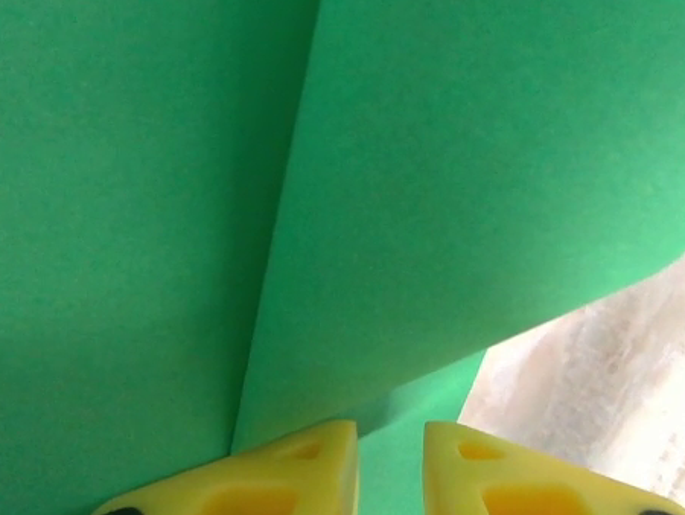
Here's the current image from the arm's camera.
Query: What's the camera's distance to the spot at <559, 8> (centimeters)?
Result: 6.3 cm
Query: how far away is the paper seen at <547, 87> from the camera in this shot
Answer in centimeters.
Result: 6.8 cm
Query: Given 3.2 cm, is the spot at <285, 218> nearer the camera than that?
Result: nope
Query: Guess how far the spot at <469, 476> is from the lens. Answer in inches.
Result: 2.8 in
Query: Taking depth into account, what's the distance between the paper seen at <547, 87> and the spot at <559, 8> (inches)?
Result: 0.3 in
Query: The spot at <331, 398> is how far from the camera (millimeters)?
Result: 86 mm
